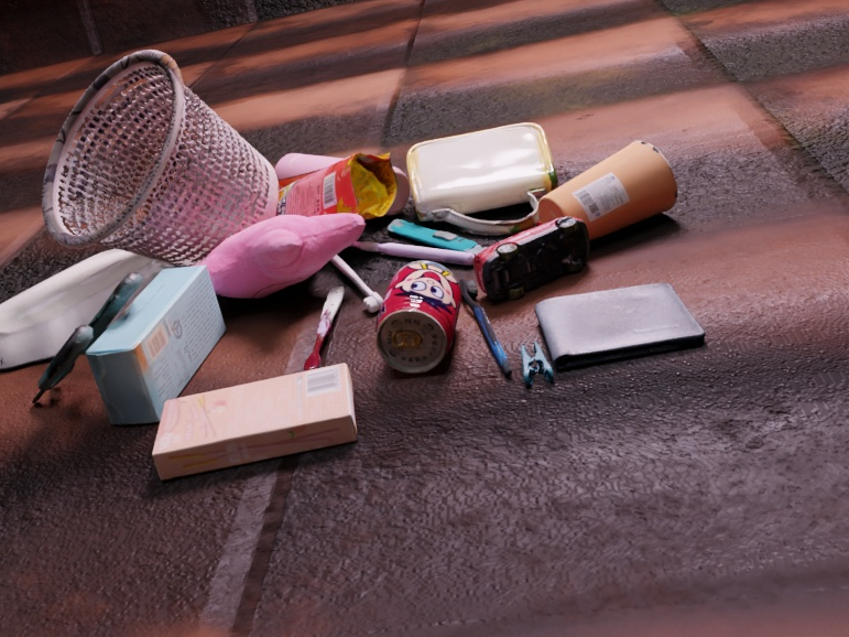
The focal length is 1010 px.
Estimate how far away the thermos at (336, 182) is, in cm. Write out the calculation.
Opposite edges: (279, 188), (410, 188)
Physical size parallel to the image plane ≈ 16.2 cm
Size in pixels = 410 - 279 = 131 px
Depth = focal length · physical size / size in pixels = 1010 · 16.2 / 131 = 124.9 cm
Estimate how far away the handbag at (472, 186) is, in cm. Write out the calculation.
Opposite edges: (408, 176), (557, 177)
Physical size parallel to the image plane ≈ 16.9 cm
Size in pixels = √((557 - 408)² + (177 - 176)²) = 149 px
Depth = focal length · physical size / size in pixels = 1010 · 16.9 / 149 = 114.6 cm
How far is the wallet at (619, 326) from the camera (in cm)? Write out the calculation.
Opposite edges: (543, 341), (693, 316)
Physical size parallel to the image plane ≈ 12.6 cm
Size in pixels = √((693 - 543)² + (341 - 316)²) = 152 px
Depth = focal length · physical size / size in pixels = 1010 · 12.6 / 152 = 83.7 cm
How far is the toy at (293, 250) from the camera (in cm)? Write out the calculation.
Opposite edges: (211, 282), (364, 220)
Physical size parallel to the image plane ≈ 17.1 cm
Size in pixels = √((364 - 211)² + (282 - 220)²) = 165 px
Depth = focal length · physical size / size in pixels = 1010 · 17.1 / 165 = 104.7 cm
